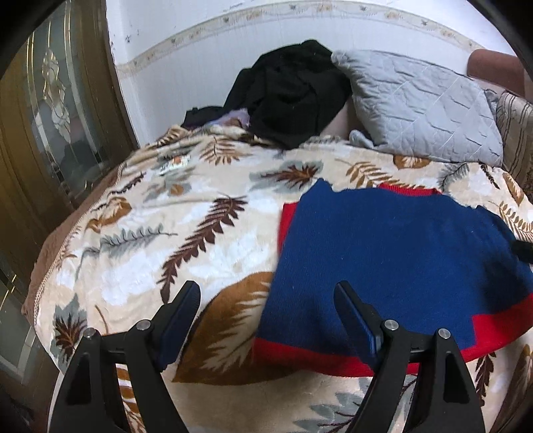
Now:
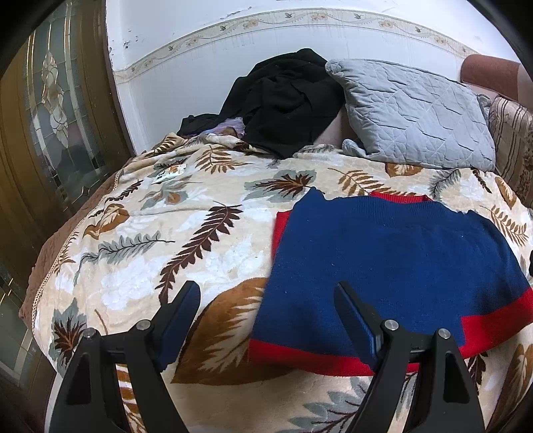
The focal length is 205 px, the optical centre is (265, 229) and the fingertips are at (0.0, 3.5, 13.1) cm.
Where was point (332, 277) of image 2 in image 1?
[340, 272]
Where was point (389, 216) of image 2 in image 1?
[398, 208]
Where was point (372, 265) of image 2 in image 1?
[383, 259]
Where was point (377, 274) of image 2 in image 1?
[387, 269]
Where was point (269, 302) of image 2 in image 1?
[275, 298]
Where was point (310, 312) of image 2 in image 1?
[316, 310]
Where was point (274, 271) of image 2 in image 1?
[281, 265]
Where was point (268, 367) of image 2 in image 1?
[273, 367]
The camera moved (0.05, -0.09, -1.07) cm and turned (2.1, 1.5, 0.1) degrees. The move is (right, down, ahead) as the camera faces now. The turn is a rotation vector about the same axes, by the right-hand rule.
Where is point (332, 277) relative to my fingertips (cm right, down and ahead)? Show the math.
In image 1: (340, 272)
Lens distortion: small
Without the rotation = (340, 272) rotated by (-2.1, -1.5, -0.1) degrees = (335, 279)
Parallax in x = 335 − 332 = 3 px, too small to triangulate
Depth by eye ≈ 18.8 cm
Right of the camera ≈ 6.5 cm
Down from the camera ≈ 4.7 cm
Offset = (right, down, depth) − fingertips = (6.5, 4.7, 18.8) − (0.0, 3.5, 13.1) = (6.5, 1.2, 5.7) cm
Between the fingers? no
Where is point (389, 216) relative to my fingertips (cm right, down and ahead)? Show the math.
In image 1: (398, 208)
Lens distortion: too large to triangulate
Depth by eye ≈ 25.7 cm
Right of the camera ≈ 17.9 cm
Down from the camera ≈ -1.9 cm
Offset = (right, down, depth) − fingertips = (17.9, -1.9, 25.7) − (0.0, 3.5, 13.1) = (17.9, -5.4, 12.6) cm
Between the fingers? no
